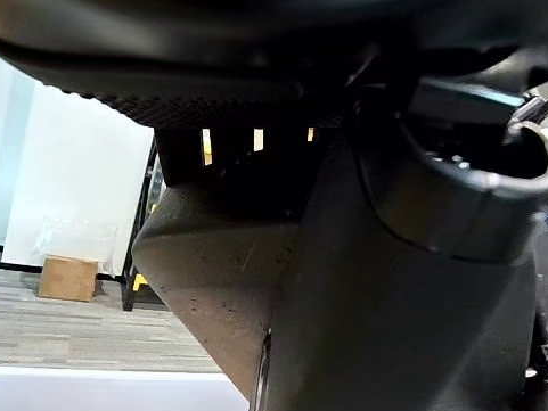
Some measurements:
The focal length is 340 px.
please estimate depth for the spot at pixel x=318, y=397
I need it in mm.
76mm
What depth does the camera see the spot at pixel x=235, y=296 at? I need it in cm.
9.9cm
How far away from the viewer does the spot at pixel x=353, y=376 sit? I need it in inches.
2.8in
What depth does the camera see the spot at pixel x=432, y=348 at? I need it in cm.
6.6cm
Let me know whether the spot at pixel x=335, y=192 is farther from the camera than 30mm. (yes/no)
yes
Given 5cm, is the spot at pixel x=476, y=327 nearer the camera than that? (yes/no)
no
